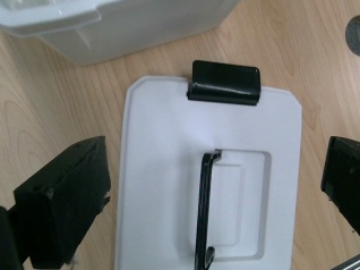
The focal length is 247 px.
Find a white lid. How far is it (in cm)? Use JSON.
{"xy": [164, 185], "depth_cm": 22.6}
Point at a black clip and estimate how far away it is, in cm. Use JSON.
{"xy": [224, 83], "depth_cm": 22.3}
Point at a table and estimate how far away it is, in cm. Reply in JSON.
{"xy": [17, 111], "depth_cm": 22.6}
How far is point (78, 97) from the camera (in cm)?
23.5
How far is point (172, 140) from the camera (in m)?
0.226
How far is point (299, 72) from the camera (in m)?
0.278
